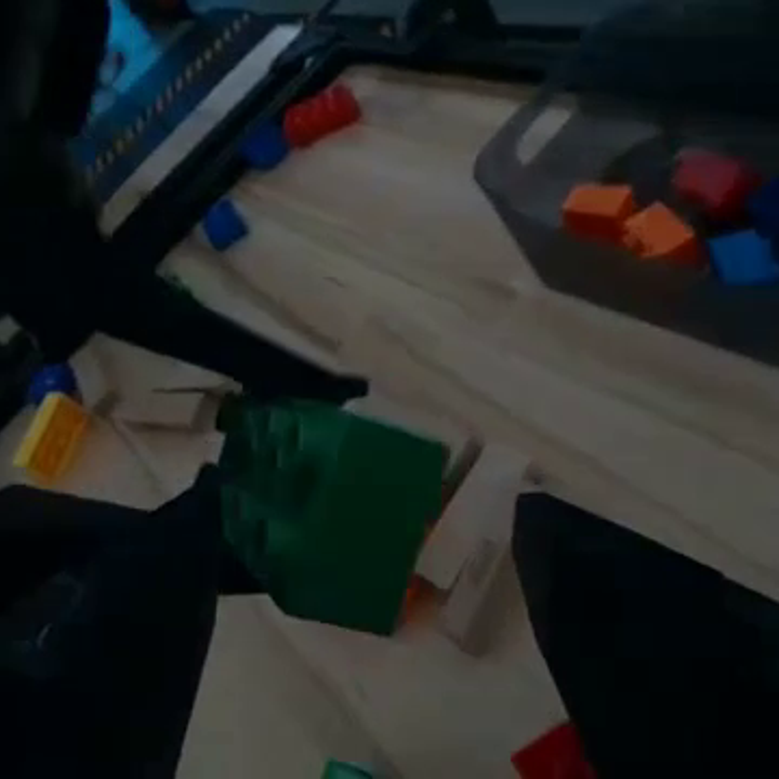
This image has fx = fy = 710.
How far off is the small blue studded brick at column 747, row 267 from the fingertips in each gripper direction? Roughly 0.180 meters to the right, 0.000 meters up and 0.209 meters forward.
quick check: the orange brick at column 661, row 239 left or right of the tool tip Right, as far as I can tell.
How much left-right adjustment before the fingers are lined up with the green brick at column 334, row 477? About 0.006 meters to the left.
How far to go forward till I'm level with the orange brick at column 661, row 239? Close to 0.244 meters.
